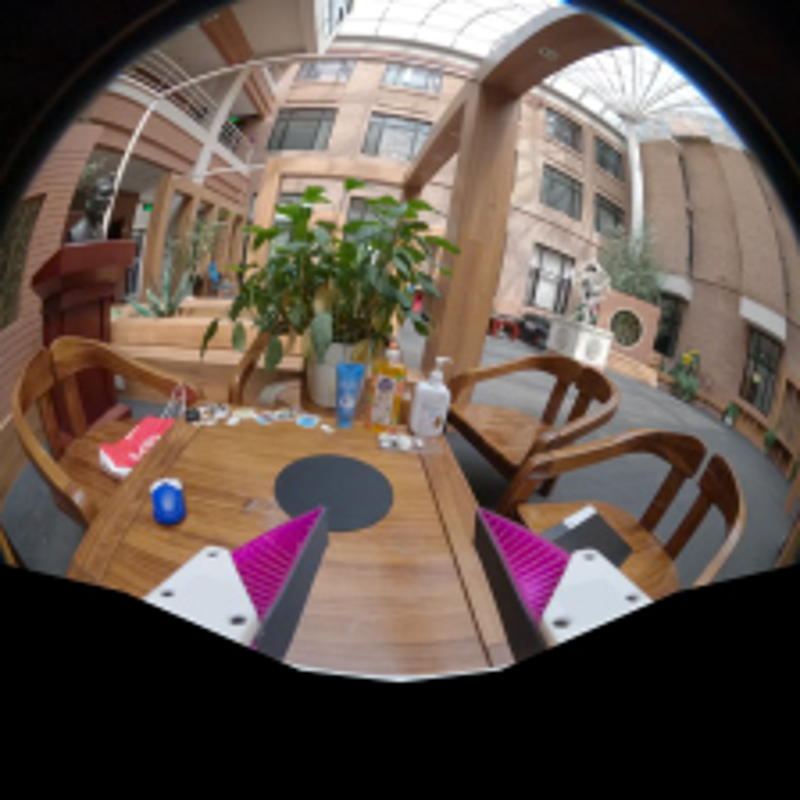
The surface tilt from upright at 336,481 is 88 deg.
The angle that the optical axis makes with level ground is 22 deg.
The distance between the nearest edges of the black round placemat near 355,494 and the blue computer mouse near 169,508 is 16.5 centimeters.
